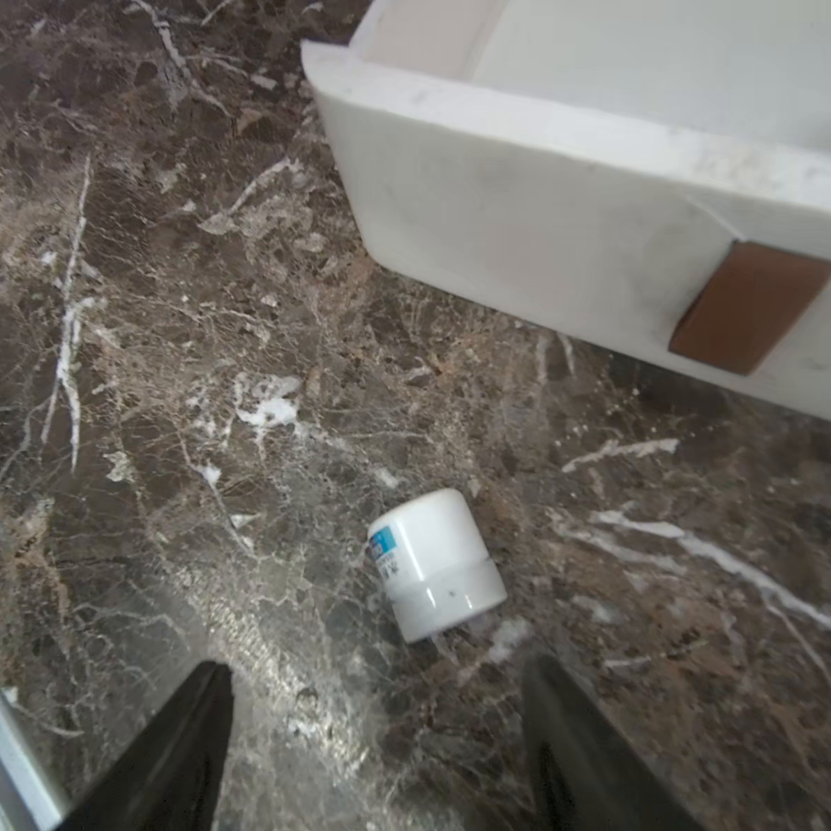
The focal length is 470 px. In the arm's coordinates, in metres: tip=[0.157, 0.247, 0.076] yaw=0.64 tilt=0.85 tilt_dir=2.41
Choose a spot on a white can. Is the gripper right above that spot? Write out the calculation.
White can: pixel (427, 548)
Going straight down, the gripper lands at: (415, 658)
Error right in the picture ≈ 0.008 m
Error up in the picture ≈ 0.030 m
Picture right, in the arm's axes = (cos(yaw), sin(yaw)) = (cos(0.64), sin(0.64)) = (0.802, 0.597)
Picture up, in the arm's axes = (-sin(yaw), cos(yaw)) = (-0.597, 0.802)
Move = error right × picture right + error up × picture up = 0.008 × (0.802, 0.597) + 0.030 × (-0.597, 0.802) = (-0.011, 0.029) m
New position = tip + move = (0.157, 0.247) + (-0.011, 0.029) = (0.146, 0.276) m
Distance to move = √((-0.011)² + 0.029²) = 0.031 m
Lined up (within 0.02 m)? 0.031 ≥ 0.02, so no
